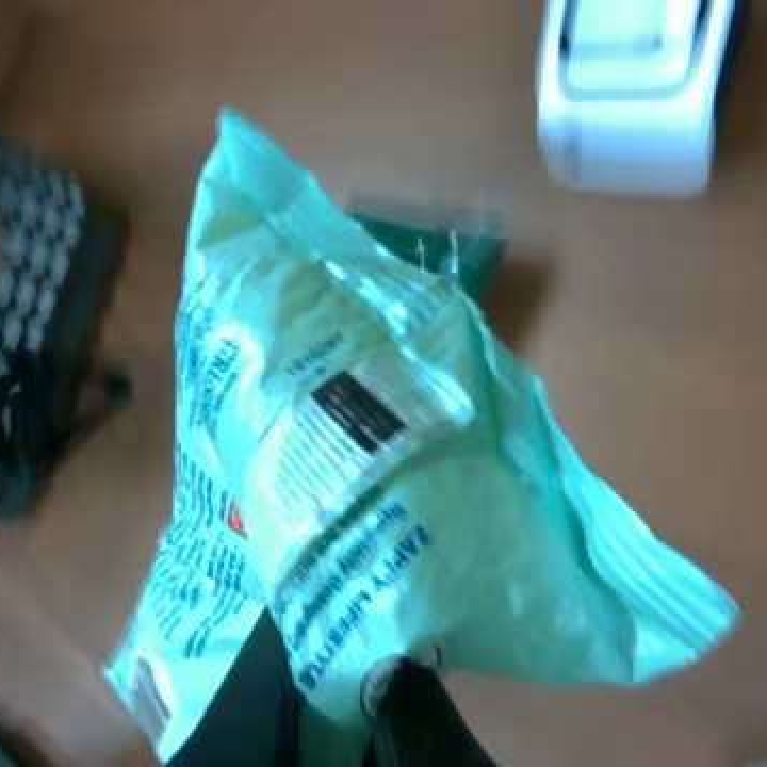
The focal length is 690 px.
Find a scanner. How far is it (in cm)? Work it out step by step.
Position in the image: (631, 86)
Endpoints: (537, 99), (719, 99)
Apparent size = 719 − 537 = 182 px
Real size ≈ 8.8 cm
Distance from the camera = focal length × real size / apparent size = 690 × 8.8 / 182 = 33.4 cm
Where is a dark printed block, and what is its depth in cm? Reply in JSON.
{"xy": [358, 410], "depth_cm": 7.5}
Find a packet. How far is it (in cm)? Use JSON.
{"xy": [386, 491], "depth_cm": 7.2}
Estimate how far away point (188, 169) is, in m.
0.63
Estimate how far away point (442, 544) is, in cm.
7.2
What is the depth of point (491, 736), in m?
0.37
